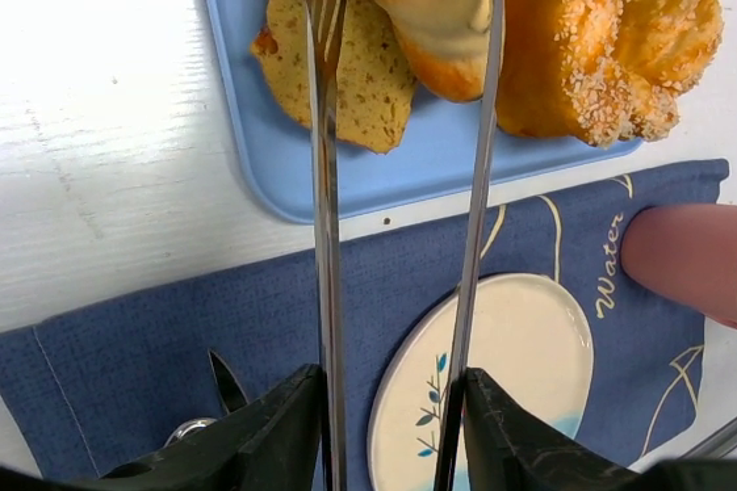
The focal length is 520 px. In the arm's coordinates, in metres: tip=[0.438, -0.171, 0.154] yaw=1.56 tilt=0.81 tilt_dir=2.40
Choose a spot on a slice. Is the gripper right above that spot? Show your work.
Slice: pixel (361, 85)
Going straight down, the gripper lands at: (246, 286)
Gap right in the picture ≈ 0.054 m
Gap up in the picture ≈ 0.092 m
Picture right, in the arm's axes = (cos(yaw), sin(yaw)) = (cos(1.56), sin(1.56)) = (0.011, 1.000)
Picture up, in the arm's axes = (-sin(yaw), cos(yaw)) = (-1.000, 0.011)
Move = gap right × picture right + gap up × picture up = 0.054 × (0.011, 1.000) + 0.092 × (-1.000, 0.011) = (-0.091, 0.055) m
New position = tip + move = (0.438, -0.171) + (-0.091, 0.055) = (0.347, -0.116) m
Length of the move = √((-0.091)² + 0.055²) = 0.106 m
Lined up (within 0.02 m)? 0.106 ≥ 0.02, so no
